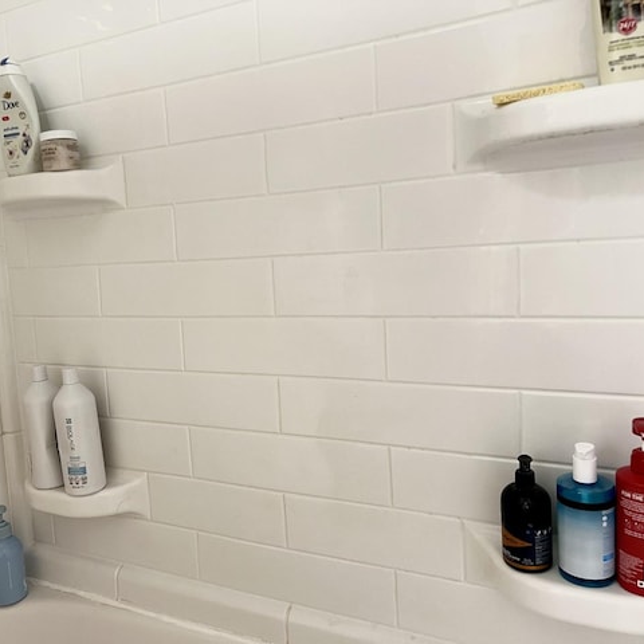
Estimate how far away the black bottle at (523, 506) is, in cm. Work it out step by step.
Edge pixels: (526, 454), (526, 573)
Physical size ≈ 15.4 cm
Size in pixels = 573 − 454 = 119 px
Focal length ≈ 660 px
Depth = focal length × physical size / size in pixels = 660 × 15.4 / 119 = 85.4 cm
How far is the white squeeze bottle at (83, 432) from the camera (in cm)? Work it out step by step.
Edge pixels: (69, 368), (86, 496)
Physical size ≈ 23.6 cm
Size in pixels = √((86 − 69)² + (496 − 368)²) = 129 px
Depth = focal length × physical size / size in pixels = 660 × 23.6 / 129 = 120.7 cm
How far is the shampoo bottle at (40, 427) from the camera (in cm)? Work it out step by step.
Edge pixels: (37, 365), (45, 489)
Physical size ≈ 23.5 cm
Size in pixels = √((45 − 37)² + (489 − 365)²) = 124 px
Depth = focal length × physical size / size in pixels = 660 × 23.5 / 124 = 125.1 cm
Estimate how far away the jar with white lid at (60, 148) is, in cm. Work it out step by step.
Edge pixels: (39, 151), (80, 152)
Physical size ≈ 7.4 cm
Size in pixels = √((80 − 39)² + (152 − 151)²) = 41 px
Depth = focal length × physical size / size in pixels = 660 × 7.4 / 41 = 119.1 cm
